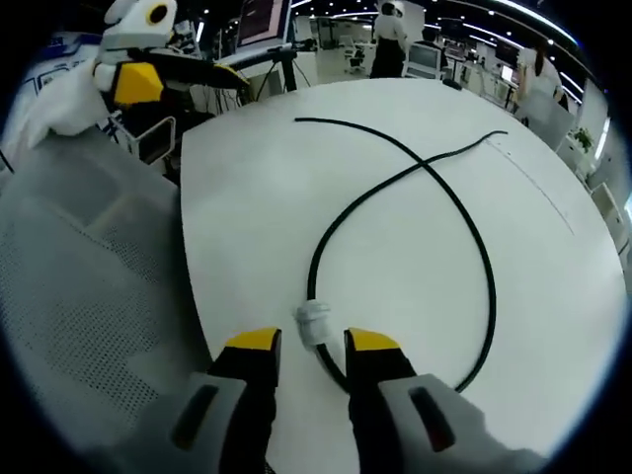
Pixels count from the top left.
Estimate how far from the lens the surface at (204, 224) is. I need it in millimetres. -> 216
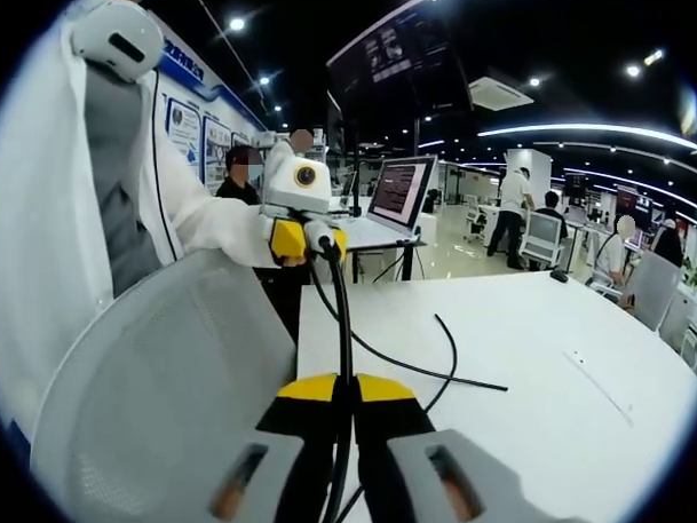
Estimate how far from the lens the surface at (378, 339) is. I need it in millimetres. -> 472
